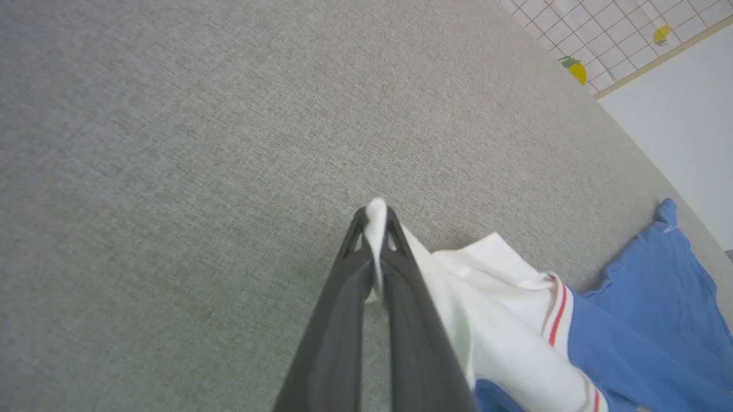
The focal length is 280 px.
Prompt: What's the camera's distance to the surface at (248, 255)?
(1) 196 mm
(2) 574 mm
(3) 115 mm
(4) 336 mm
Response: 3

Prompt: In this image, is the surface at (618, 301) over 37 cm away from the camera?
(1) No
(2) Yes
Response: 1

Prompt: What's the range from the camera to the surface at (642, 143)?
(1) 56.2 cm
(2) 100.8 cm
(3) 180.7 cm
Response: 2

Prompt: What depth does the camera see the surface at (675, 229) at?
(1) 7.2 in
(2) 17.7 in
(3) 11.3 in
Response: 3

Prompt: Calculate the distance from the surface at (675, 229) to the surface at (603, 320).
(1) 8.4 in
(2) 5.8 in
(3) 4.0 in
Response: 1

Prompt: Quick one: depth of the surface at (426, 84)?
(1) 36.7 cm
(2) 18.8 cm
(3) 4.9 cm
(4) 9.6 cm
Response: 2

